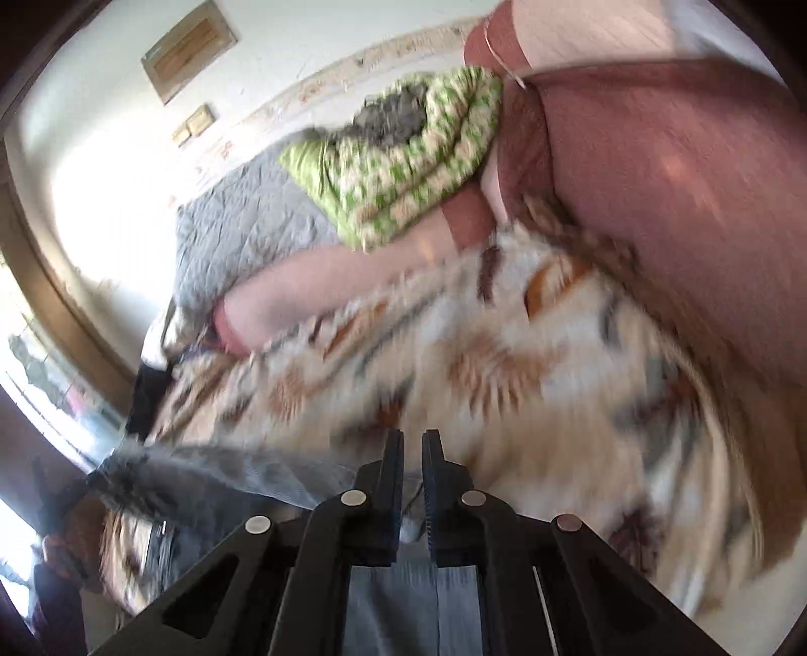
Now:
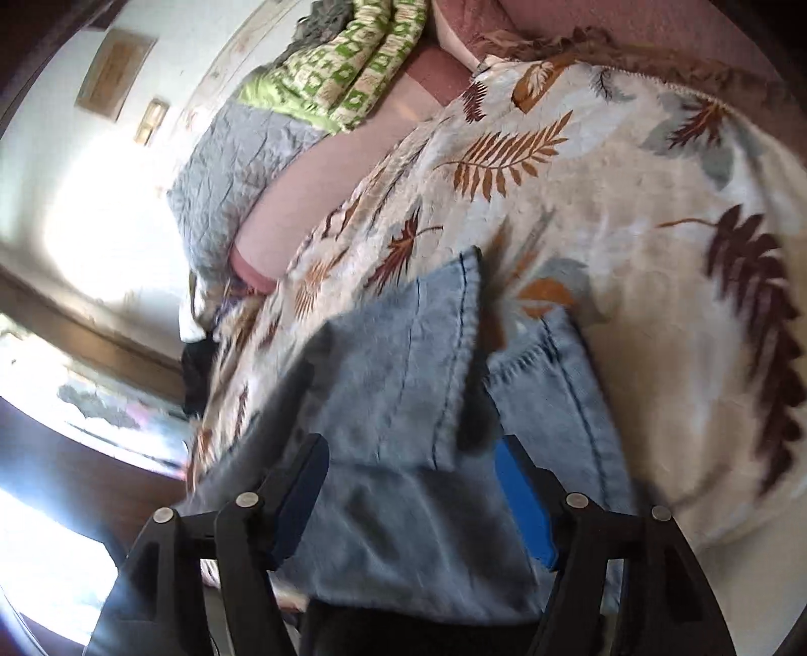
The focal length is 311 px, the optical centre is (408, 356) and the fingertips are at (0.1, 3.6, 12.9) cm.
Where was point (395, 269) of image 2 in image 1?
[377, 439]
